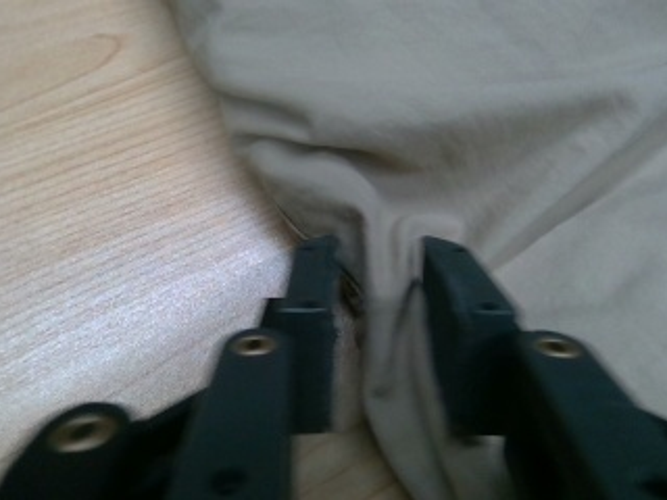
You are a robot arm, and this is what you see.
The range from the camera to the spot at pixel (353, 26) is 13.8 cm.
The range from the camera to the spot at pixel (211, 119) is 13.0 cm.
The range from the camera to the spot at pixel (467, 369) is 7.5 cm.
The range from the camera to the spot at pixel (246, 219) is 12.0 cm.
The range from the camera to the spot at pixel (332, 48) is 12.9 cm.
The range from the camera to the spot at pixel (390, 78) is 12.5 cm.
